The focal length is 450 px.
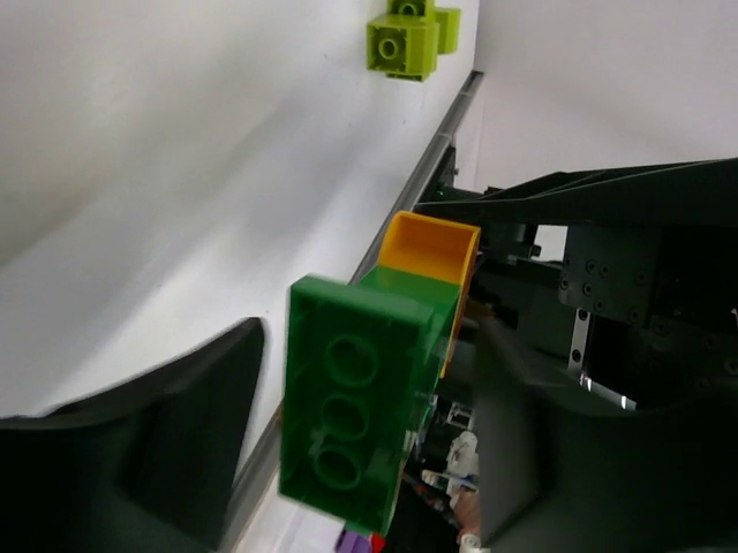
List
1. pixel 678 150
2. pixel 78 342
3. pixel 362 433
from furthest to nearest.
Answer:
pixel 678 150, pixel 78 342, pixel 362 433

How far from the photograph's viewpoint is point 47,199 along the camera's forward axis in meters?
0.141

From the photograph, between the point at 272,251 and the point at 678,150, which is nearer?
the point at 272,251

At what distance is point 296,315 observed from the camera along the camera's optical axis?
103mm

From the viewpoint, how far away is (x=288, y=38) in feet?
0.771

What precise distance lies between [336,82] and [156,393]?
0.855ft

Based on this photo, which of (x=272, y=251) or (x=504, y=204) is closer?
(x=504, y=204)

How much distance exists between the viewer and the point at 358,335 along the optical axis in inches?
3.93

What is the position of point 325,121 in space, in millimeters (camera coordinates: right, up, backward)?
(-28, 104, -295)

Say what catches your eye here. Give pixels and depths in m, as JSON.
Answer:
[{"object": "dark green lego", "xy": [358, 398], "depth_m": 0.105}]

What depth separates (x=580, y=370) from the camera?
206mm

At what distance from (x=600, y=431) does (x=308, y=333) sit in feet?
0.209

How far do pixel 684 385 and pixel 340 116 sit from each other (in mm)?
252

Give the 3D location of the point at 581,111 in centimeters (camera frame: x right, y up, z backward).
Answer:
(33.9, 27.1, -71.6)

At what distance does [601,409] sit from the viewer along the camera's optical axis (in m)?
0.073

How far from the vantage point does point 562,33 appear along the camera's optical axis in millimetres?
646

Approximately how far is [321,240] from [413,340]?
0.247 m

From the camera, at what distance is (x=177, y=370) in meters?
0.097
